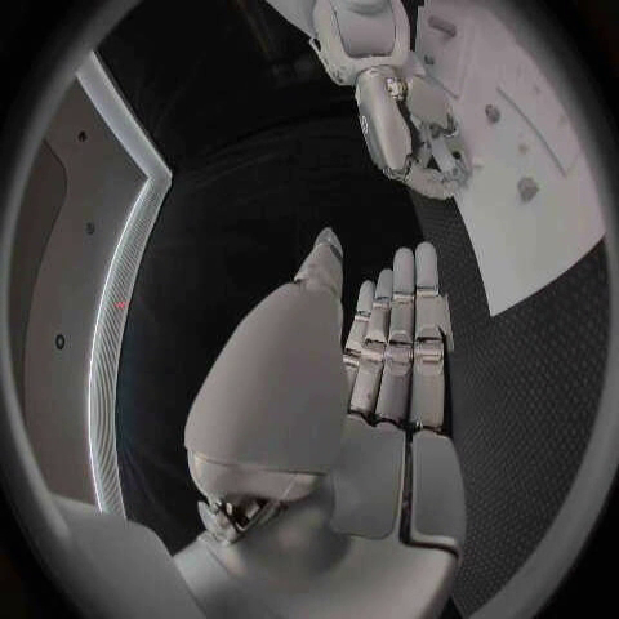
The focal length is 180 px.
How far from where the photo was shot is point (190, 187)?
3.862 ft

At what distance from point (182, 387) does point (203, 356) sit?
177 millimetres

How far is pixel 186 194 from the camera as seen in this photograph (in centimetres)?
115.9

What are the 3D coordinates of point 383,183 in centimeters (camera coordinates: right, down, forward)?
(37.6, -53.7, 81.4)

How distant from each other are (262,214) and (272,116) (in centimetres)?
89.5

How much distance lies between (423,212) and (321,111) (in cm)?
133.1

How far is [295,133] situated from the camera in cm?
109.3

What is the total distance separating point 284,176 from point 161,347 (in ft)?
3.49

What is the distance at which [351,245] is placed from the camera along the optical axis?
74.2 cm

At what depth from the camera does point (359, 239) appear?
0.74m

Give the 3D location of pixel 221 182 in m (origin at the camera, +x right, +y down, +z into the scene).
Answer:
(-0.670, -0.748, 1.077)

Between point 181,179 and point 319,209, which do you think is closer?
point 319,209

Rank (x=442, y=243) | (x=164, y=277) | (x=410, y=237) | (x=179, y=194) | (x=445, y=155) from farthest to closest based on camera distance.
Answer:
(x=179, y=194), (x=164, y=277), (x=410, y=237), (x=442, y=243), (x=445, y=155)

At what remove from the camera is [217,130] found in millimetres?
1121

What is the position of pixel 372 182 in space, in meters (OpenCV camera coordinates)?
(0.316, -0.544, 0.829)

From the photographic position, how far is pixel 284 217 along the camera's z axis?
0.85 metres

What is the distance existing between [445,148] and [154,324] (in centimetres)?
137.1

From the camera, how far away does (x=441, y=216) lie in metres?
0.28

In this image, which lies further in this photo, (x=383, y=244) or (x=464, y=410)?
(x=383, y=244)

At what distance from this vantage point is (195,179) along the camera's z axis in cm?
119.4

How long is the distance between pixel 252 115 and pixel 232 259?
110.6cm

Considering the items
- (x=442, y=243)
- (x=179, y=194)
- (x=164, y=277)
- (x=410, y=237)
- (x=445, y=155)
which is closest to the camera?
(x=445, y=155)
